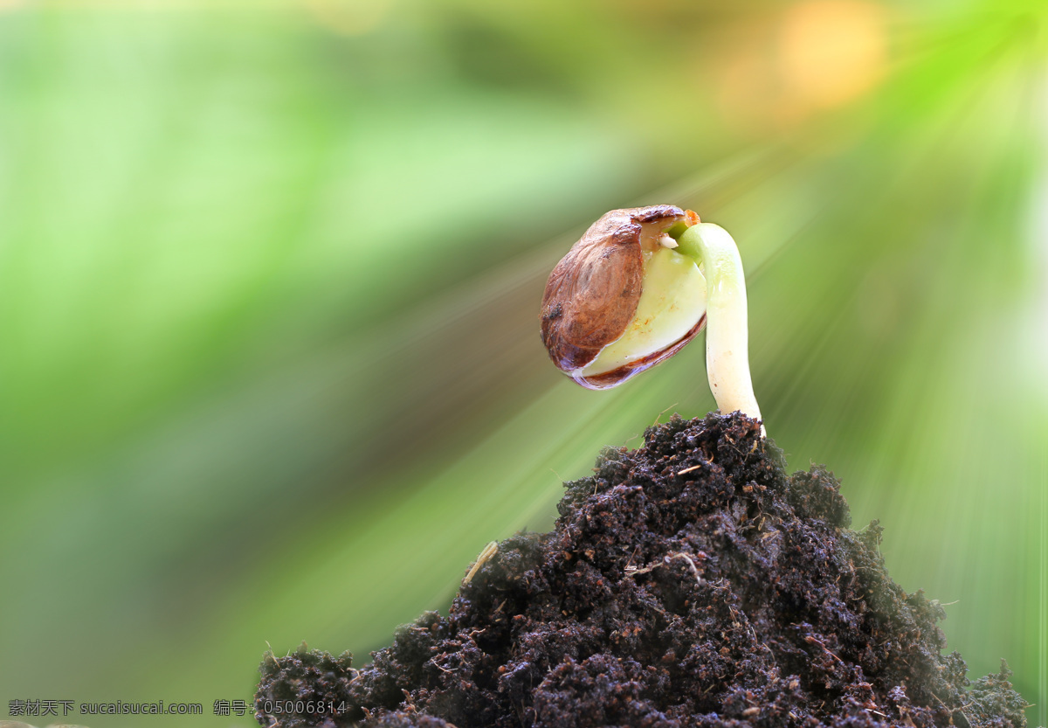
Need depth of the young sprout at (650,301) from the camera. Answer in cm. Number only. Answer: 7.2
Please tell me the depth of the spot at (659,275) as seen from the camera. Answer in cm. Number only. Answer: 7.2
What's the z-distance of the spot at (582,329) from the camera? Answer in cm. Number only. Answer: 6.6
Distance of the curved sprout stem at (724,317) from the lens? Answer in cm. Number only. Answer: 6.6
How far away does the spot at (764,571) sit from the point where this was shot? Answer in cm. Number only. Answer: 5.8
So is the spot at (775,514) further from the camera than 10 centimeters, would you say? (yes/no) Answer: No
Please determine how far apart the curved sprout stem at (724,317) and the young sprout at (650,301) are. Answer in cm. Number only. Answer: 0.8
